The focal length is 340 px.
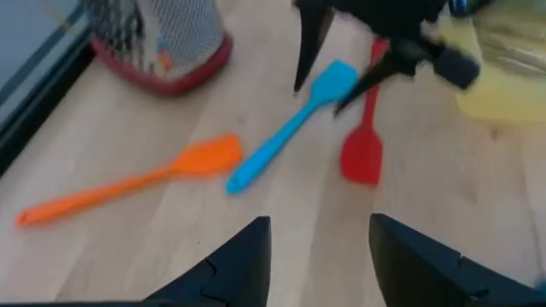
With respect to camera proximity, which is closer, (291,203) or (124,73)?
(291,203)

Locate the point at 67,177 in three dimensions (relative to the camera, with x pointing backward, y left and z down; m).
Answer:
(-0.328, 0.197, 0.023)

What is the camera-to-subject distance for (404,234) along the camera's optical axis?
0.282ft

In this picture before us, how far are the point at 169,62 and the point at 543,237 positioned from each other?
382 millimetres

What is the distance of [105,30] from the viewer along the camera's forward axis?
0.346 metres

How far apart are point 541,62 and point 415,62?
26.0 cm

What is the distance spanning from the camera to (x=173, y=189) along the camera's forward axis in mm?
318

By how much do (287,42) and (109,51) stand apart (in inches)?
7.93

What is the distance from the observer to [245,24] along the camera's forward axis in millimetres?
445

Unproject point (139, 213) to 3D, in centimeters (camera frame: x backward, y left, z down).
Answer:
(-30.6, 12.0, 5.5)

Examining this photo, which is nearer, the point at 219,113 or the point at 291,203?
the point at 291,203

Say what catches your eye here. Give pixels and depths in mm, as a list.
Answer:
- orange spatula [128, 183]: 316 mm
- red spatula [364, 144]: 336 mm

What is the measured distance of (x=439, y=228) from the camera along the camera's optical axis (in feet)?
0.946

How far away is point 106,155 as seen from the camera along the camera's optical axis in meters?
0.340

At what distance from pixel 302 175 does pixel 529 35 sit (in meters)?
0.361

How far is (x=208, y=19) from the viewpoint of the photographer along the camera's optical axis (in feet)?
1.154

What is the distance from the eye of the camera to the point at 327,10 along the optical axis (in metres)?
0.260

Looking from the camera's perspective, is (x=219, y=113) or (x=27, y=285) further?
(x=219, y=113)
